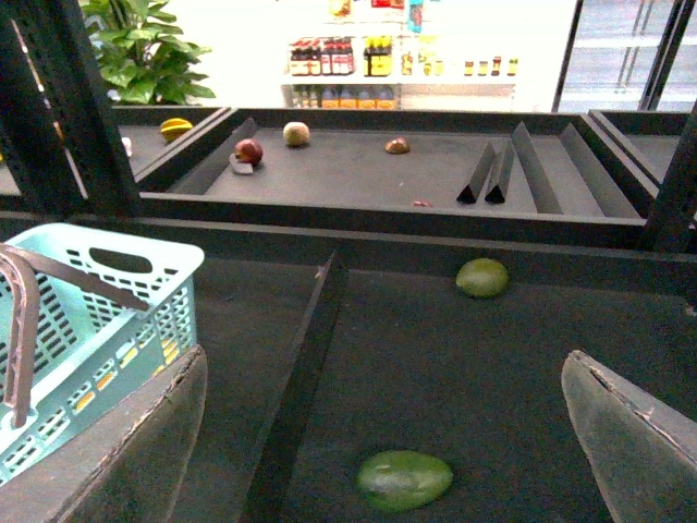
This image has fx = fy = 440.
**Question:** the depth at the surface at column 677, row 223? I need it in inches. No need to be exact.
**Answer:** approx. 29 inches

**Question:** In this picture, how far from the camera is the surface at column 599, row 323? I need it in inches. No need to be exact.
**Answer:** approx. 27 inches

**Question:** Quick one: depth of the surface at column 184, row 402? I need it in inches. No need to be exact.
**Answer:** approx. 3 inches

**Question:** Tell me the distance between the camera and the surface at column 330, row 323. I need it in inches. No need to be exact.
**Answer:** approx. 27 inches

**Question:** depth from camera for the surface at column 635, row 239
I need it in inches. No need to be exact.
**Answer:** approx. 30 inches

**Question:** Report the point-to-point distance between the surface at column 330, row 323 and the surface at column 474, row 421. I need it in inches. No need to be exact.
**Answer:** approx. 10 inches

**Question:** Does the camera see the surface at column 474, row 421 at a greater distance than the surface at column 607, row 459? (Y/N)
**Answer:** Y

